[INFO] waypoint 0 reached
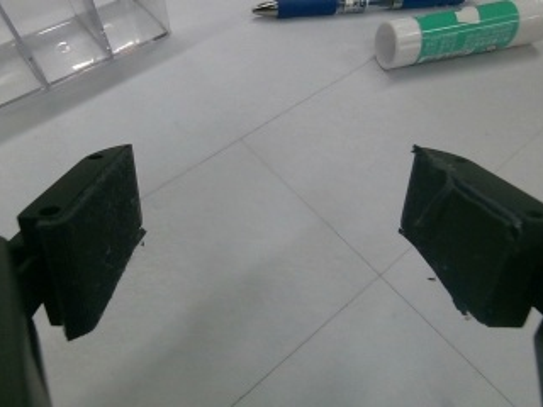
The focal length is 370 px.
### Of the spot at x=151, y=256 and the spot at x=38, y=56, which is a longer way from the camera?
The spot at x=38, y=56 is deeper.

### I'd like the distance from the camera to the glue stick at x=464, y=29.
Its depth is about 201 millimeters.

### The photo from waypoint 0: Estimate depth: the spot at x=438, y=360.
It's roughly 135 millimeters from the lens.

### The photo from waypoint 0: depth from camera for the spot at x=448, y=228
Close to 92 millimeters.

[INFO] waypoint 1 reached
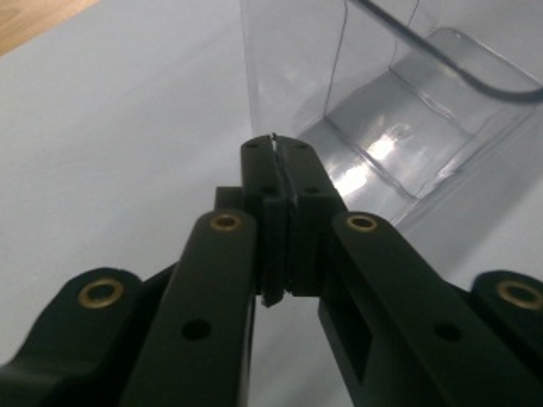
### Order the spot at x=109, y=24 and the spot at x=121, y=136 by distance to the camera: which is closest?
The spot at x=121, y=136 is the nearer one.

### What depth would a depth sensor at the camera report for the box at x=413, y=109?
169 millimeters or so.

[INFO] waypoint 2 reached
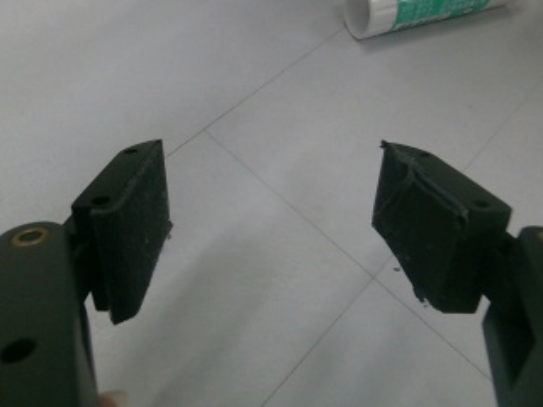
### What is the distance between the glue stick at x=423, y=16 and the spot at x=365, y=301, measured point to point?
~145 millimeters

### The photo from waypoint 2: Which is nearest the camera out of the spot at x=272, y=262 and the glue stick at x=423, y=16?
That would be the spot at x=272, y=262.

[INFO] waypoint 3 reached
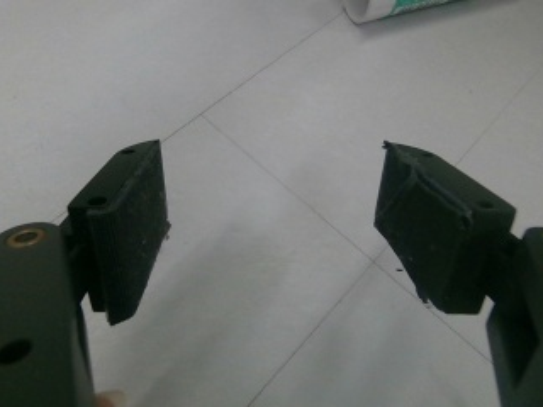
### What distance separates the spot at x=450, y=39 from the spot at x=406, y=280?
About 131 millimeters.

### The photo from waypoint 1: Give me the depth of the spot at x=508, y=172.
154 millimeters from the camera.

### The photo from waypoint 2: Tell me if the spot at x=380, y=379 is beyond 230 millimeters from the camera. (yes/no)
No.

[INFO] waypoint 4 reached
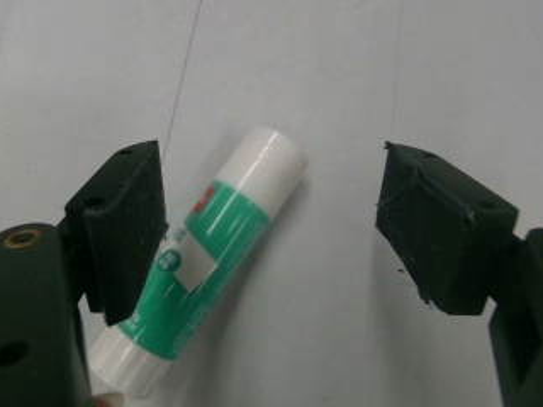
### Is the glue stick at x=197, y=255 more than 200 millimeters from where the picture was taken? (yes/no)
No.

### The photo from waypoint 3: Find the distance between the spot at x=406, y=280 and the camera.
132 millimeters, roughly.

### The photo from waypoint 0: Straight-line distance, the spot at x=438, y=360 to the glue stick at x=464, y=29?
That's roughly 168 millimeters.

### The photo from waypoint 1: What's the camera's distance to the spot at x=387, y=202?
It's about 150 millimeters away.

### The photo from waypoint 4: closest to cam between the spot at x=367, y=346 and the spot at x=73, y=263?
The spot at x=73, y=263 is closer.

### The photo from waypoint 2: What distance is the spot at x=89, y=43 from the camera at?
The depth is 180 millimeters.

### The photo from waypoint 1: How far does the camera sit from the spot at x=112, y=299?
The depth is 61 millimeters.

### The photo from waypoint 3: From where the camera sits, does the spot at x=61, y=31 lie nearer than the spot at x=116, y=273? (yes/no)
No.

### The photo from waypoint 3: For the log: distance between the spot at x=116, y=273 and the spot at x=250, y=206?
About 69 millimeters apart.

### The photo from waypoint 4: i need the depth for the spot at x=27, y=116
It's about 150 millimeters away.

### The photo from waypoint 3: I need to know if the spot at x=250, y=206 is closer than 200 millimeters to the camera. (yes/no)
Yes.

